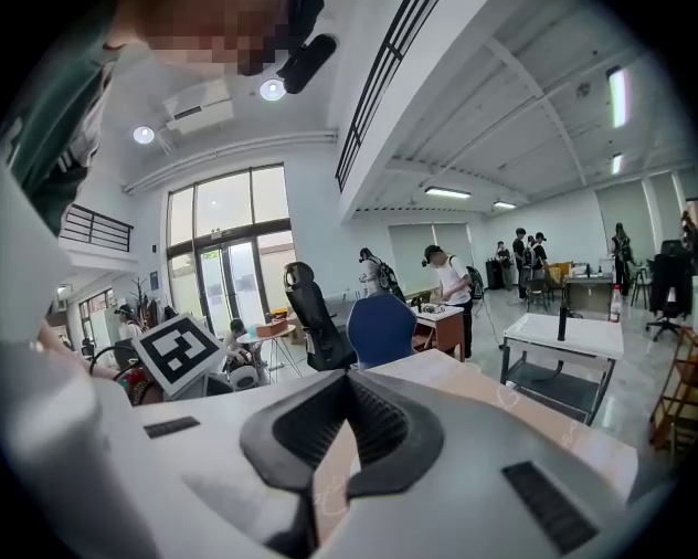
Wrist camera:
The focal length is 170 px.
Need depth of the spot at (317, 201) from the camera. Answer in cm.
I'd say 375.5cm.

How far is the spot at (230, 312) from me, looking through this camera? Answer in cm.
Roughly 344.3cm from the viewpoint.

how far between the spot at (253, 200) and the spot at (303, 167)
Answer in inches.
Roughly 58.3in in a straight line.

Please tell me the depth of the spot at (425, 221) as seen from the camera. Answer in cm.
It's 437.7cm away.

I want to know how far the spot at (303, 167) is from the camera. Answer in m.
Somewhere near 3.682m.

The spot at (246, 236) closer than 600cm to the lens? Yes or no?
yes

